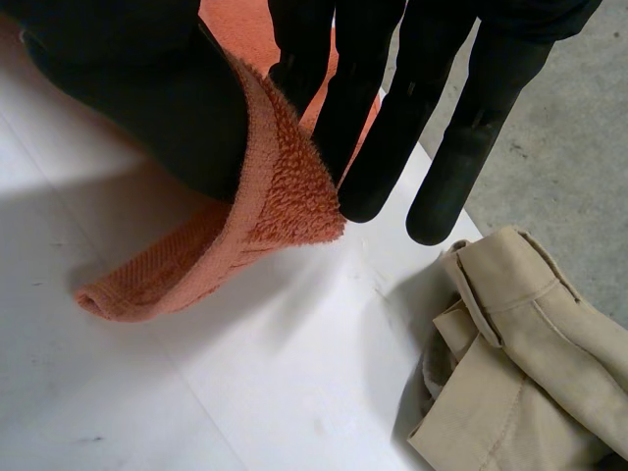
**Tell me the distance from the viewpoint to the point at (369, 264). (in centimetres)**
Somewhere near 28.1 centimetres.

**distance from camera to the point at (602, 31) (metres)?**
The camera is 0.469 metres from the point at (602, 31).

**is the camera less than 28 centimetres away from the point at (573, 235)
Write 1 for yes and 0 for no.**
0

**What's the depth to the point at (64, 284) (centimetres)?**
I'd say 12.7 centimetres.

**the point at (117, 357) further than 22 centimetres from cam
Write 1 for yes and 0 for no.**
0

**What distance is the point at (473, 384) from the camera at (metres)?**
Looks like 0.211 metres.

